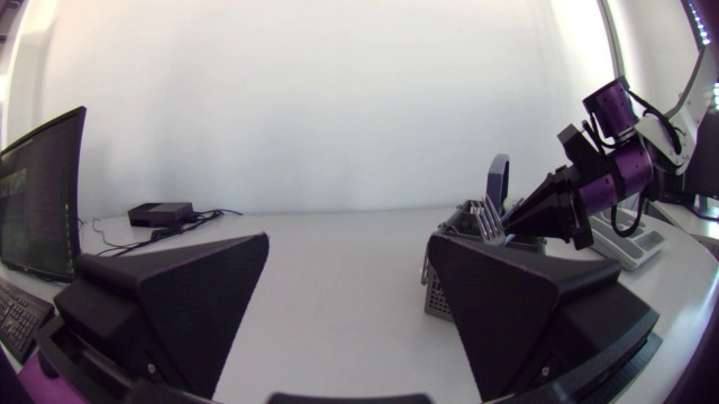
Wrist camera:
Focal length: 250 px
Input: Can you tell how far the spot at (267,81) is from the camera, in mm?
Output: 733 mm from the camera.
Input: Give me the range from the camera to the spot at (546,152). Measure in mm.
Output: Somewhere near 790 mm.
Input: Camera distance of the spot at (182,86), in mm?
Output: Depth: 722 mm.
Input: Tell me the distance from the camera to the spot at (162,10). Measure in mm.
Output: 647 mm from the camera.
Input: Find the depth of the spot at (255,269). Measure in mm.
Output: About 90 mm.
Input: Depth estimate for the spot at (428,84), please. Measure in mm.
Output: The camera is 745 mm from the spot at (428,84).
